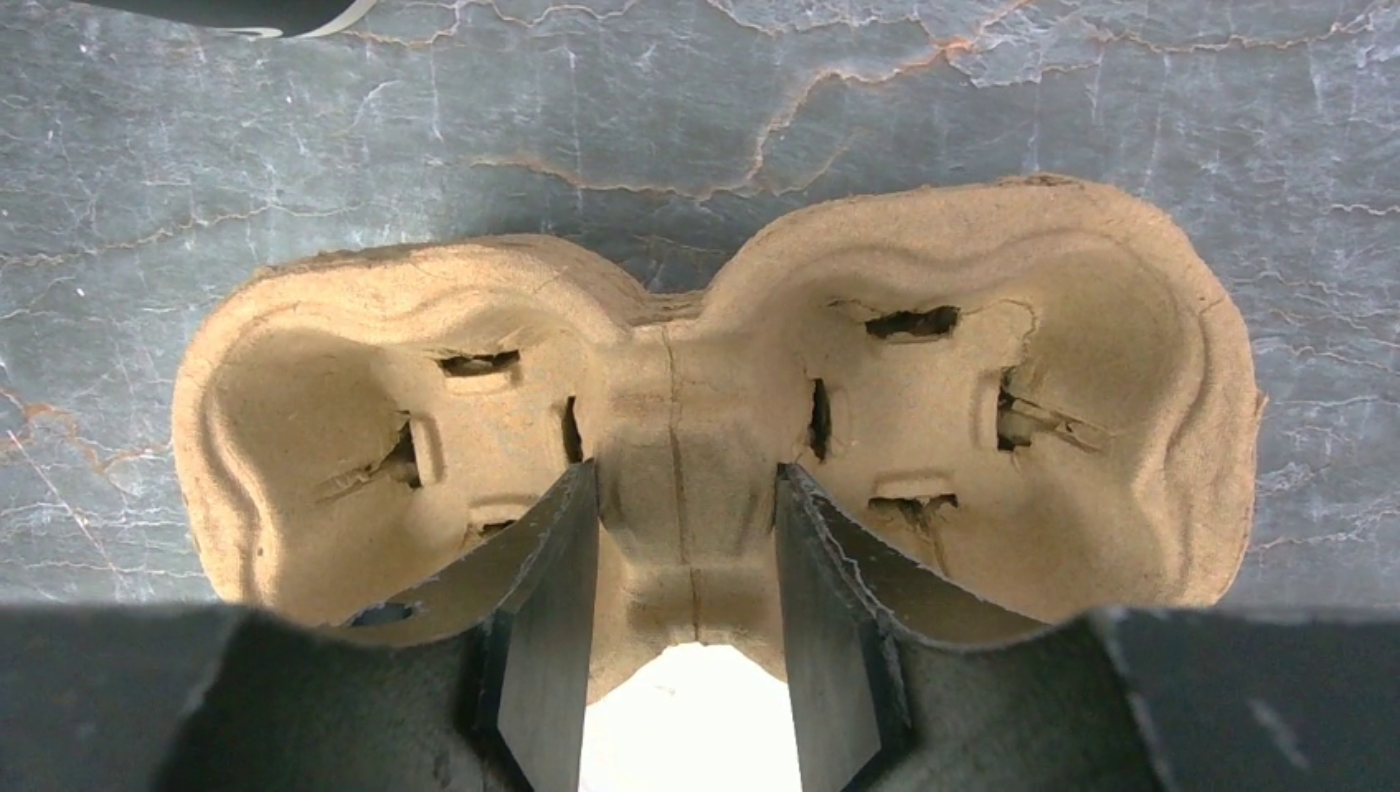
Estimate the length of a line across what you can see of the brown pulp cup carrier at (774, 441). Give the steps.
Actual size ≈ 21.4 cm
Edge pixels: (188, 506), (1257, 389)
Size in pixels = √((1257 − 188)² + (506 − 389)²) = 1075 px
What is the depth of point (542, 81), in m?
0.199
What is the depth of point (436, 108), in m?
0.202
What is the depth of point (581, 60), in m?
0.197
